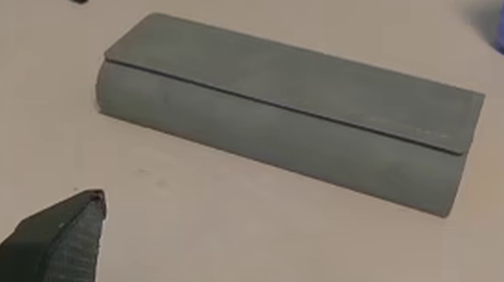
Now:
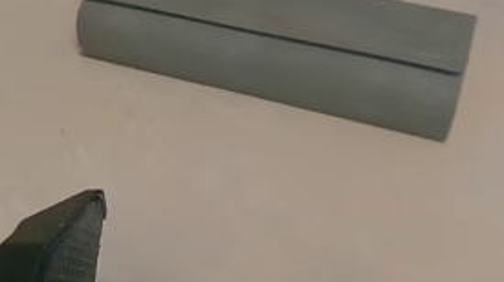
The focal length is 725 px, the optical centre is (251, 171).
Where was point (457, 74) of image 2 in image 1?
[461, 154]
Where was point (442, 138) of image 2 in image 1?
[445, 214]
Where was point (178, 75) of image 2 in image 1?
[193, 139]
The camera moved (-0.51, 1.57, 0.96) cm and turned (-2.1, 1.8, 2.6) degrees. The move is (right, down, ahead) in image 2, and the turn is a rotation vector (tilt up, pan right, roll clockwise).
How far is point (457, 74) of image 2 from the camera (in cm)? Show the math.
In image 1: (461, 154)
Lens distortion: small
Corrected for the turn = (461, 154) rotated by (2.1, -1.8, -2.6) degrees = (435, 119)
Disparity in y = 119 - 74 = 45 px
Pixels from centre = 119 - 171 = -52 px
Depth = (focal length * move down - pixels from centre * move ahead) / disparity = (725 * 1.57 - (-52) * 0.96) / 45 = (1138.25 - (-49.92)) / 45 = 1188.17 / 45 = 26.4 cm
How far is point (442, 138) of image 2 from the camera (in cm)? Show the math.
In image 1: (445, 214)
Lens distortion: small
Corrected for the turn = (445, 214) rotated by (2.1, -1.8, -2.6) degrees = (422, 179)
Disparity in y = 179 - 138 = 41 px
Pixels from centre = 179 - 171 = 8 px
Depth = (focal length * move down - pixels from centre * move ahead) / disparity = (725 * 1.57 - 8 * 0.96) / 41 = (1138.25 - 7.68) / 41 = 1130.57 / 41 = 27.6 cm
